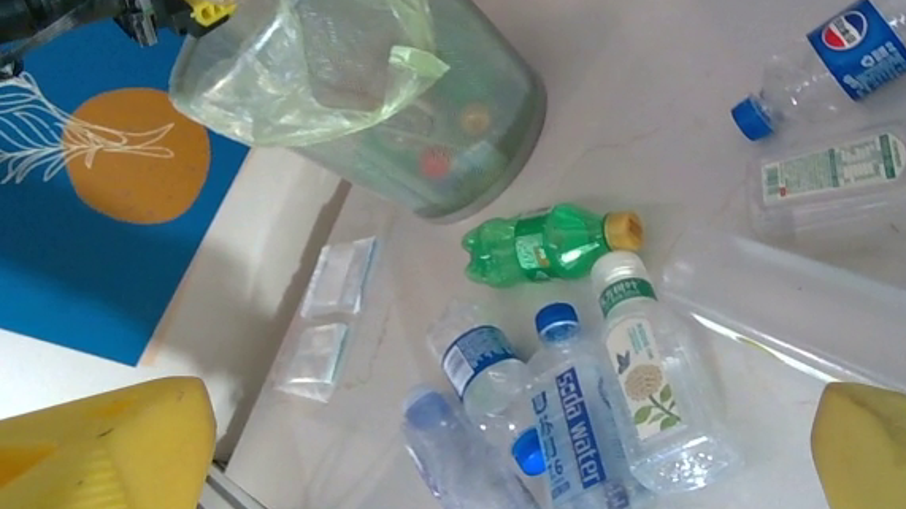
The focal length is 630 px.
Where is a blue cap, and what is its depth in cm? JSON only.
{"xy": [749, 113], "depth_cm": 44.5}
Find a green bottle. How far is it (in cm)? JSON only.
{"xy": [551, 243], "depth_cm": 47.9}
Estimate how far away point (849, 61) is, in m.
0.393
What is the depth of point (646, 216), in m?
0.502
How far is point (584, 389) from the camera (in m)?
0.398
